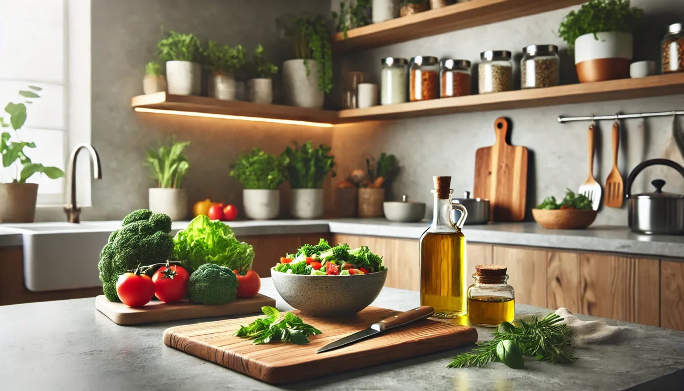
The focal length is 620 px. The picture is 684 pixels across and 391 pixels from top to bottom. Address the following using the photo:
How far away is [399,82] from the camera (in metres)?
3.62

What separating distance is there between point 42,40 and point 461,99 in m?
2.23

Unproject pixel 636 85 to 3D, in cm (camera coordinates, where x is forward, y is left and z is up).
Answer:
(259, -122, 46)

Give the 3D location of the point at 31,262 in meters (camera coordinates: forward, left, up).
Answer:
(2.43, 1.21, -0.26)

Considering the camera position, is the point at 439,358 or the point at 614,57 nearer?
the point at 439,358

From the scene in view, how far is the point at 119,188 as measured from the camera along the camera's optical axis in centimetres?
339

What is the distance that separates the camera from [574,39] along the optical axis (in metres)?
2.89

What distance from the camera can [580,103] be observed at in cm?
310

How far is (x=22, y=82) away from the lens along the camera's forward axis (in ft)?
10.7

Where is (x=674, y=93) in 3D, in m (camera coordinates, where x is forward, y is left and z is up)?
(2.75, -1.46, 0.45)

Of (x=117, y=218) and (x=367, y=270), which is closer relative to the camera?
(x=367, y=270)

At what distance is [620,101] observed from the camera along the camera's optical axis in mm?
2973

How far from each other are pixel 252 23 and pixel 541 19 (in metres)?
1.74

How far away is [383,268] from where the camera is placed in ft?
4.01

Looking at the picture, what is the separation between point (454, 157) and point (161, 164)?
1657 mm

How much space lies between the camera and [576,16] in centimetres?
285

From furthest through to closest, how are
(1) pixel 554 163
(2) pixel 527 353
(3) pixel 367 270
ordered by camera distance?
(1) pixel 554 163 > (3) pixel 367 270 > (2) pixel 527 353

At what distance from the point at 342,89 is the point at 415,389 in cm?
336

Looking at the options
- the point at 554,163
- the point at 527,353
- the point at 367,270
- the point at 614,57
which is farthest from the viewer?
the point at 554,163

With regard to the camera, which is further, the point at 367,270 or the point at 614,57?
the point at 614,57

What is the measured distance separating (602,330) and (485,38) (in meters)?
2.63

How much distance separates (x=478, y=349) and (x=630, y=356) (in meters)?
0.24

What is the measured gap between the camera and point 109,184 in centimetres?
336
